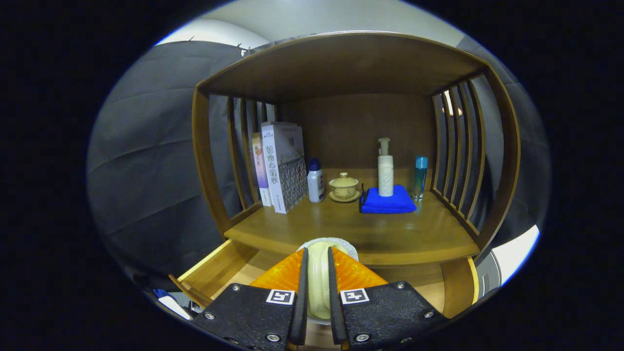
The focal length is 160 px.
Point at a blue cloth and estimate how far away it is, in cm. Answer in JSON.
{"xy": [387, 202], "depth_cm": 37.4}
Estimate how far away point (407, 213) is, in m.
0.341
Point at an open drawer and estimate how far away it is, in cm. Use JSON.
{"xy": [219, 270], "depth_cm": 24.7}
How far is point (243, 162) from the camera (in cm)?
38.3
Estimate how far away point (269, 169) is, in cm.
36.9
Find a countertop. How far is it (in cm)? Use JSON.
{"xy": [341, 229], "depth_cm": 31.3}
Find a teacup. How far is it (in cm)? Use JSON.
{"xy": [344, 187], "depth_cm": 41.6}
